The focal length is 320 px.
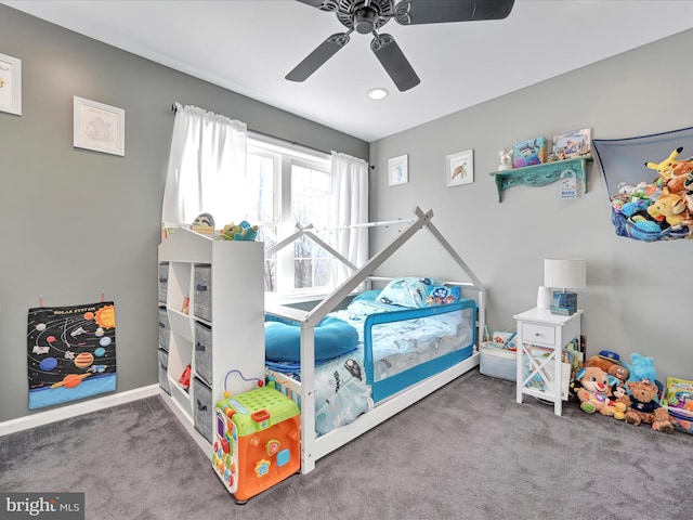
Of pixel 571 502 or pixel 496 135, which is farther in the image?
pixel 496 135

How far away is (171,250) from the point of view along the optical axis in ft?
6.97

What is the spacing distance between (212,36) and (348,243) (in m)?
2.27

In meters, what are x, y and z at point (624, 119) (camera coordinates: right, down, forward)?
(2.06, -1.04, 2.35)

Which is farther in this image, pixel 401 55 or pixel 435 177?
pixel 435 177

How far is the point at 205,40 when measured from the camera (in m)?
2.18

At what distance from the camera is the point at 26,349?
1.96m

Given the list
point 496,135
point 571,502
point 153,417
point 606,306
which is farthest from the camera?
point 496,135

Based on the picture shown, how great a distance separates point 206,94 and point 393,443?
9.70 feet

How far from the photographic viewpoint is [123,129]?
7.46 feet

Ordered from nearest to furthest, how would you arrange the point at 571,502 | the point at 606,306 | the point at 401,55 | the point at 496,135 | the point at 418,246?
the point at 571,502 → the point at 401,55 → the point at 606,306 → the point at 496,135 → the point at 418,246

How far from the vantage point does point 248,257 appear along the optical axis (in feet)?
5.14

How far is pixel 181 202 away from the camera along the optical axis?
249 centimetres

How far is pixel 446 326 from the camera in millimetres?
2570

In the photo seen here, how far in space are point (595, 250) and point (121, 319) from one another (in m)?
3.61

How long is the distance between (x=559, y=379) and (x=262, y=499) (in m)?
1.92

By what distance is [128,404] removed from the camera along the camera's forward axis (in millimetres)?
2244

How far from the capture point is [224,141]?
2684mm

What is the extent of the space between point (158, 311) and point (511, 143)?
335 centimetres

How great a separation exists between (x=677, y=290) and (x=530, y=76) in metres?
1.95

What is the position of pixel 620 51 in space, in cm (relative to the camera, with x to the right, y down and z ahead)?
(201, -153, 233)

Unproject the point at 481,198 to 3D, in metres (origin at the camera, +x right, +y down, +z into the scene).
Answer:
(1.33, -0.61, 3.14)

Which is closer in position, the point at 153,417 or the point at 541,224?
the point at 153,417
